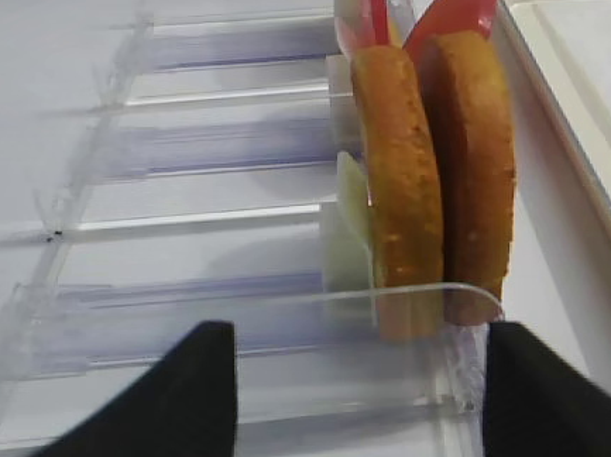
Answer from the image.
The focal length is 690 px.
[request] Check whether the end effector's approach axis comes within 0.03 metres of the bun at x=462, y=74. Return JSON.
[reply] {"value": false}
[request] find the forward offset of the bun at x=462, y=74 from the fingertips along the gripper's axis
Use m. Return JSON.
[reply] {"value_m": 0.103}
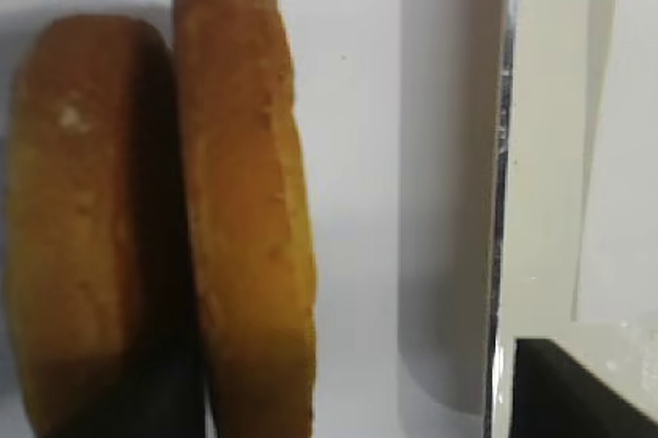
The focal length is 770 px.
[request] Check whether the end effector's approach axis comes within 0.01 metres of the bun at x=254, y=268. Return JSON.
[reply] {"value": false}
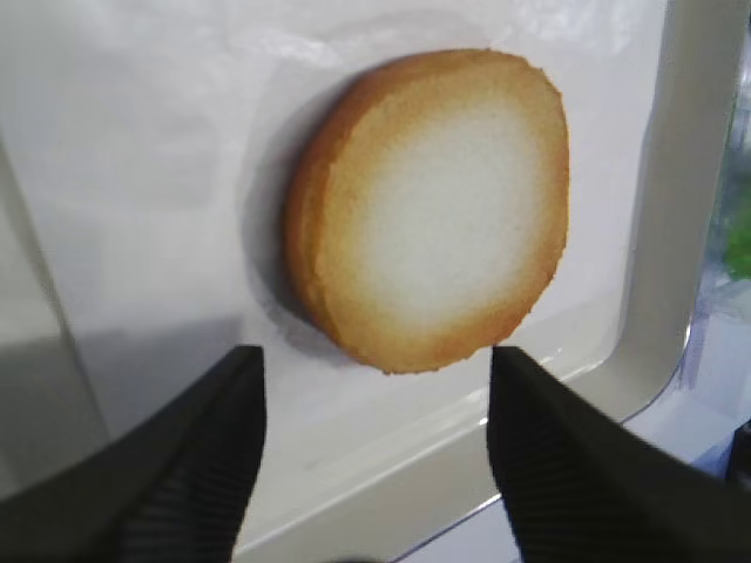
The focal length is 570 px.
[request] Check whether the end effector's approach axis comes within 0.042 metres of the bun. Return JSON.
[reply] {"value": true}
